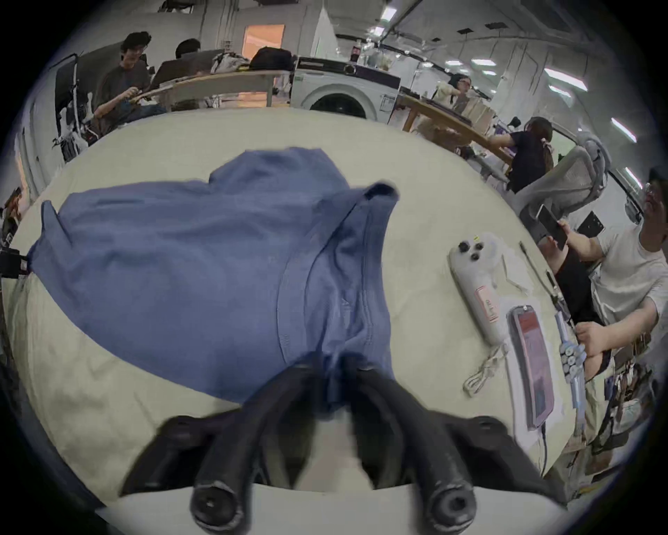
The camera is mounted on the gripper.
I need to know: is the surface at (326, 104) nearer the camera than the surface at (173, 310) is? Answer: No.
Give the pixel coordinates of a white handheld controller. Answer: (477, 279)
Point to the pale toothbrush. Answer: Can't see any pale toothbrush.
